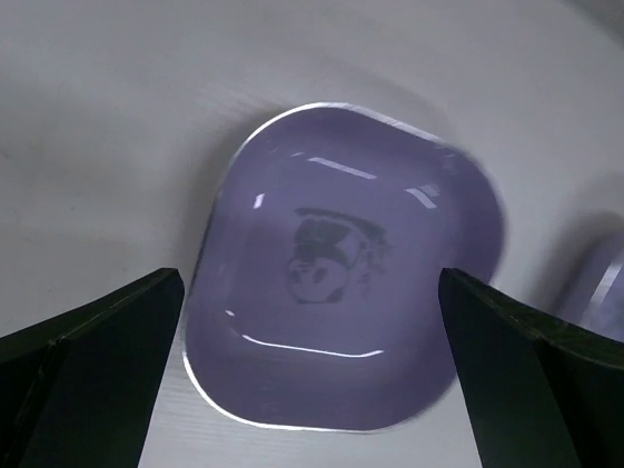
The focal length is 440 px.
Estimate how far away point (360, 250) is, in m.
0.22
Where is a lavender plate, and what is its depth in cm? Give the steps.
Position in the image: (343, 211)
Edges: (282, 427), (398, 123)
Size in the image = √((398 - 282)² + (427 - 123)²) = 325 px
Real size ≈ 16.4 cm
Distance = focal length · real size / size in the image = 440 · 16.4 / 325 = 22.2 cm
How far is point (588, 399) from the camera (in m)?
0.07
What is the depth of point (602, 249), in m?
0.28
